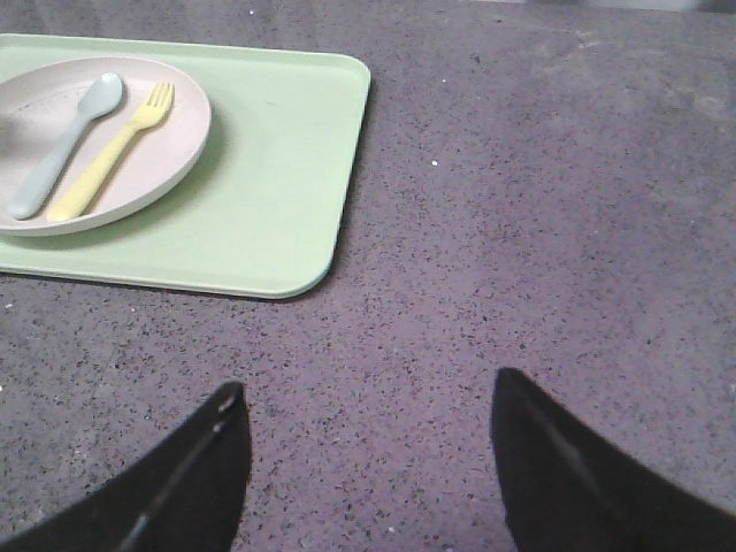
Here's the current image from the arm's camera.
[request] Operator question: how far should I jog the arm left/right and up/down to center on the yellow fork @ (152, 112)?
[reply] 18.1cm left and 2.2cm up
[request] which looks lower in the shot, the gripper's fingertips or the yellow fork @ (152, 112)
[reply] the gripper's fingertips
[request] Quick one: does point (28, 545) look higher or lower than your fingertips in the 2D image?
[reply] lower
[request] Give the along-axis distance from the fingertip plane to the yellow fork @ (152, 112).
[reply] 38.3cm
